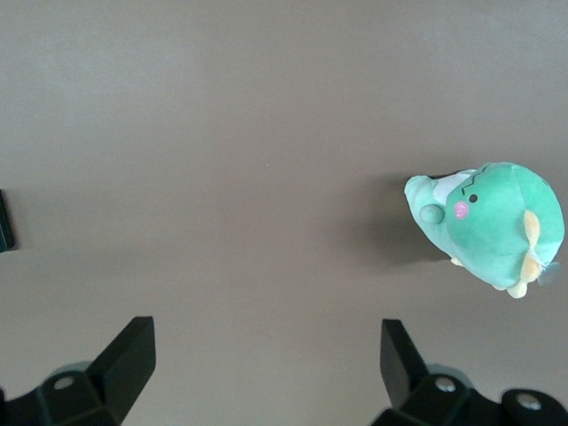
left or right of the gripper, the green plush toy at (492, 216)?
right
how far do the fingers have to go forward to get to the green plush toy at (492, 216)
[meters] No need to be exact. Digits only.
0.19
